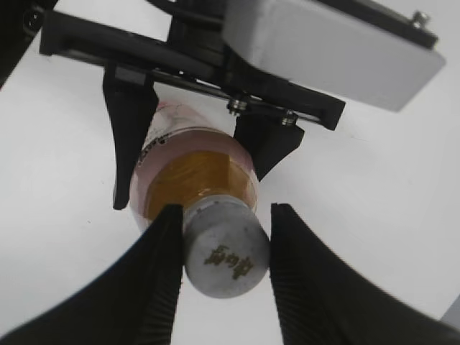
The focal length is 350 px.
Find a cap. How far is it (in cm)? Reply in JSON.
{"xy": [226, 240], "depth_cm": 10.7}
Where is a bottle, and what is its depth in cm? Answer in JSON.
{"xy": [192, 165], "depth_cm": 14.0}
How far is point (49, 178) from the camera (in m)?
0.302
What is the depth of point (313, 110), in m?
0.198
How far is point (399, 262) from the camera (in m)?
0.417
